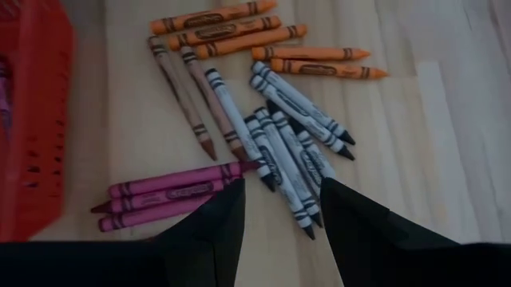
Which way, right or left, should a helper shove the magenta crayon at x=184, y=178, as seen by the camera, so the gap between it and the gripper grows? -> left
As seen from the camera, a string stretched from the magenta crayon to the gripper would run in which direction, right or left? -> right
